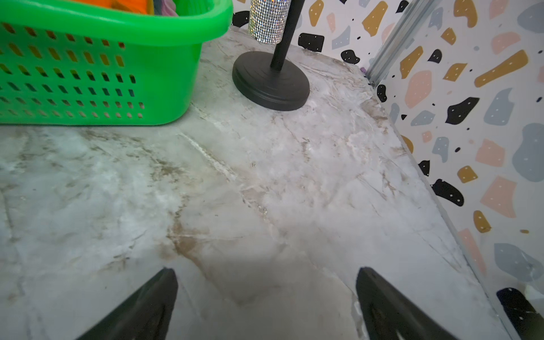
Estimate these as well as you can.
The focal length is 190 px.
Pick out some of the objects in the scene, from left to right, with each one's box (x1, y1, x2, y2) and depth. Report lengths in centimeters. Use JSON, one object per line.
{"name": "green plastic basket", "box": [0, 0, 233, 125], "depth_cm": 10.8}
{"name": "black round-base stand", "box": [232, 0, 310, 111], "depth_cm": 24.5}
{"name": "silver rhinestone cup", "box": [248, 0, 291, 44], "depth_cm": 18.7}

